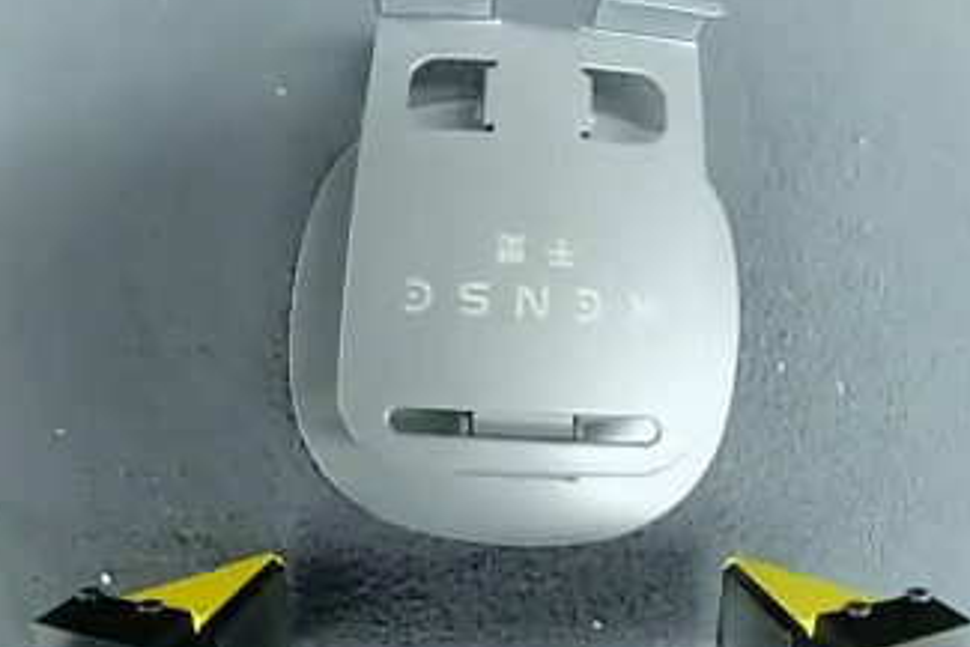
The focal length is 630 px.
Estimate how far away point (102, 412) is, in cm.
11.1
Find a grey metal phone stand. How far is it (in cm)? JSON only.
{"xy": [517, 290], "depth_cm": 9.7}
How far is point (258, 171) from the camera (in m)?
0.116
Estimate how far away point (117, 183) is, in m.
0.115
